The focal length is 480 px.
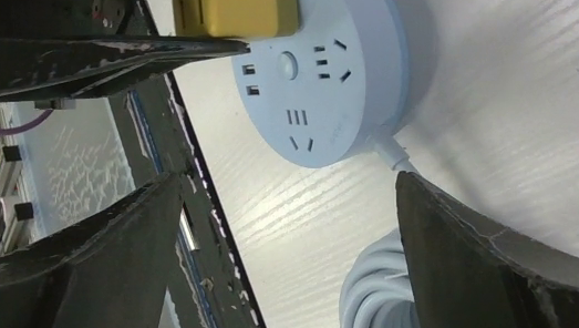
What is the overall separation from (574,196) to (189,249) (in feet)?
1.008

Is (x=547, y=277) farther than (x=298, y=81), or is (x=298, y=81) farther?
(x=298, y=81)

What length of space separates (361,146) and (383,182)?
32 mm

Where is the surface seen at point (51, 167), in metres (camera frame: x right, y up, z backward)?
(-0.341, -0.005, -0.686)

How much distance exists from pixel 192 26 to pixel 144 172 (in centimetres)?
28.2

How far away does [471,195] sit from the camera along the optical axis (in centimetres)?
21.8

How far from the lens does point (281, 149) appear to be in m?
0.259

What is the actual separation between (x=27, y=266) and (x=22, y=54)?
10.7 cm

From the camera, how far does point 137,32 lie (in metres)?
0.443

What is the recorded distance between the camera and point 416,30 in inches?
8.93

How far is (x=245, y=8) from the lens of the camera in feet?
0.645

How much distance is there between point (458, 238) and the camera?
0.309 ft

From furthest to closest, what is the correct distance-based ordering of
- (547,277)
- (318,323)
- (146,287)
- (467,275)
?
(318,323), (146,287), (467,275), (547,277)

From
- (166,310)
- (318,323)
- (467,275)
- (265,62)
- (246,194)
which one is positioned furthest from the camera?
(166,310)

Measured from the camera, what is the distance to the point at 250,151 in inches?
13.26

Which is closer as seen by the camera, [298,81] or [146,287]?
[146,287]

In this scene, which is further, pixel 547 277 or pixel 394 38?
pixel 394 38

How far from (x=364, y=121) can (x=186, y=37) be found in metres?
0.084

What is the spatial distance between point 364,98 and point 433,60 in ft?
0.148

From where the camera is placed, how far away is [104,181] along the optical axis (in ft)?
1.773

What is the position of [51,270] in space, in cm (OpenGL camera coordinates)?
(-3.7, -1.6, -7.6)

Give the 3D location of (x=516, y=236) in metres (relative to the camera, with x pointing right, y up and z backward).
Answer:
(0.044, -0.014, -0.093)

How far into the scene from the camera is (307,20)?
215 mm
